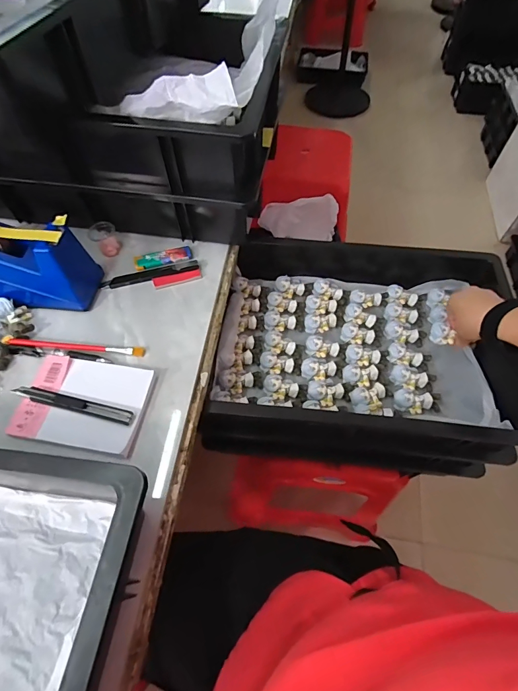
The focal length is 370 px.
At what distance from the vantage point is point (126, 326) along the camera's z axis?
0.462 meters

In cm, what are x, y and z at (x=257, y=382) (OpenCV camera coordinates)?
(-0.2, 5.6, 55.1)

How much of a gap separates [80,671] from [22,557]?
151 mm

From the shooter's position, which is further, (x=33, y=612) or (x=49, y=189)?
(x=49, y=189)

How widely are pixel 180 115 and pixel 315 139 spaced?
854mm

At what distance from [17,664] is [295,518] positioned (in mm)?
807

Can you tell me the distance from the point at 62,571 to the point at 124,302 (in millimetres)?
300

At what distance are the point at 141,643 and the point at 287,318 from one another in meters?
0.437

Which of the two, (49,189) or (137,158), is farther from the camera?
(49,189)

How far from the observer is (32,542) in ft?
1.110

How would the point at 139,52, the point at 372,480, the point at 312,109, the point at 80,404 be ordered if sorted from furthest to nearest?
the point at 312,109, the point at 372,480, the point at 139,52, the point at 80,404

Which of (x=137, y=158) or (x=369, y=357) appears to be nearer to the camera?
(x=137, y=158)

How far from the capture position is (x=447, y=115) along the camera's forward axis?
5.965ft

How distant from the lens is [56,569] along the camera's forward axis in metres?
0.327

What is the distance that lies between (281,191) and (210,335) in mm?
866

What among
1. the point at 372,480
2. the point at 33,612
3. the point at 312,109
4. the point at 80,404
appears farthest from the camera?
the point at 312,109

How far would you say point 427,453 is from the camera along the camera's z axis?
50.6cm

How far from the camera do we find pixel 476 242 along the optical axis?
149.2cm

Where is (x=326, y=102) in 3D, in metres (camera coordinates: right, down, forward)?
(0.362, -1.302, 1.966)

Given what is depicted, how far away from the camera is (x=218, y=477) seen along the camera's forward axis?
1.054 meters

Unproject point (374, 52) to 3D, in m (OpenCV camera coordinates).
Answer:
(0.697, -1.772, 2.223)

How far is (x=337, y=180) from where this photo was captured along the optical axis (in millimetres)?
1141

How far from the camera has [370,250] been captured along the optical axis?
660 mm
